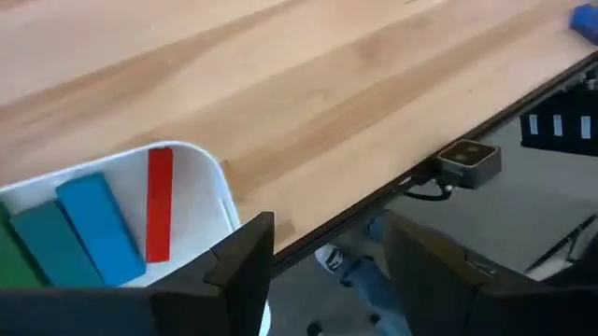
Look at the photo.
With the red bar at (160, 205) set to zero depth, the point at (272, 293) sits at 105 cm.
Between the red bar at (160, 205) and the blue block at (98, 229), the distance is 4 cm.
Out of the blue block at (98, 229) and the white tray at (210, 187), the one further from the camera is the white tray.
The teal block at (47, 247) sits deeper in the scene than the point at (454, 287), by 12 cm.
In this image, the depth of the point at (249, 125) is roughly 24 cm.
The scene depth at the point at (19, 246) is 18 cm.
